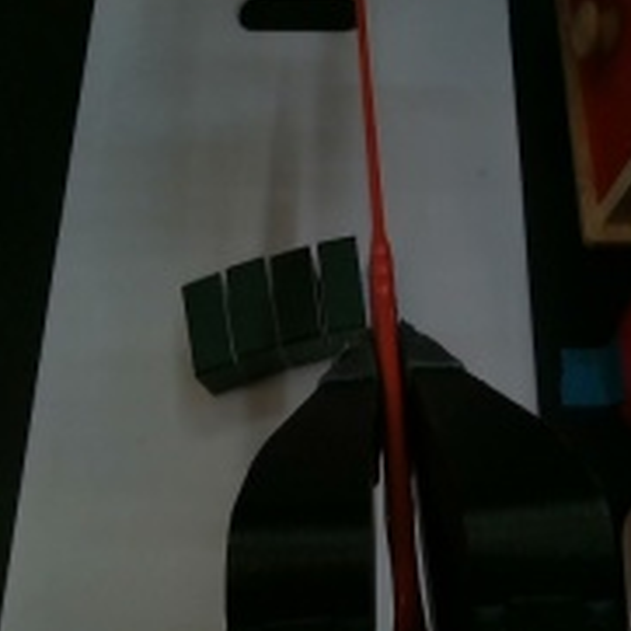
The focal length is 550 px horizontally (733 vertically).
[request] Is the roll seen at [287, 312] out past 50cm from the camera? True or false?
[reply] false
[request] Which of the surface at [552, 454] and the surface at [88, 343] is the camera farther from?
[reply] the surface at [88, 343]
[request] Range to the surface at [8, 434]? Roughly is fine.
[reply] 31cm
